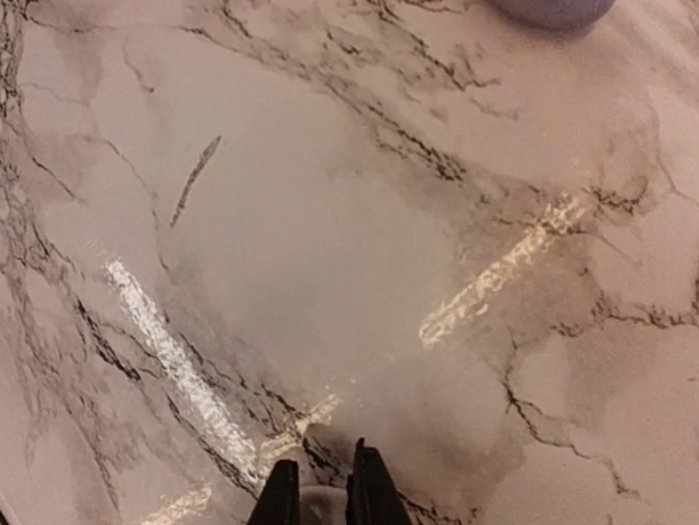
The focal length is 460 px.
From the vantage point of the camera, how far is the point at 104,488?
0.11m

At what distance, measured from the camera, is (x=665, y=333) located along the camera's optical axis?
0.10 meters

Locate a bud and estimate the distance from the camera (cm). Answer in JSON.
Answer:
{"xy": [324, 503], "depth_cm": 10.6}

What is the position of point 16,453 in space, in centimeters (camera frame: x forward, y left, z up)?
(11.3, 10.7, -6.4)

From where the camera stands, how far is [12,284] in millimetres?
121

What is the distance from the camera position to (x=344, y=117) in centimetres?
12.0

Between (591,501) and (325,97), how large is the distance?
0.13 metres

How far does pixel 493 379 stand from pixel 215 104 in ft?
0.35

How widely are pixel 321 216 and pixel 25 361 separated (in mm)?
103

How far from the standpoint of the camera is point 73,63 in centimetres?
13.1

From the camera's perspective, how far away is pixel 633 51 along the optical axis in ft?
0.38

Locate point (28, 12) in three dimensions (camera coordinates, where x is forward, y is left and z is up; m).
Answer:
(0.139, 0.133, 0.104)

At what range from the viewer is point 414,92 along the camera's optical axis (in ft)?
0.39

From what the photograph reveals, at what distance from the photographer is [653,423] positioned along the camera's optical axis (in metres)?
0.10

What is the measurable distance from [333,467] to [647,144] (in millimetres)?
124
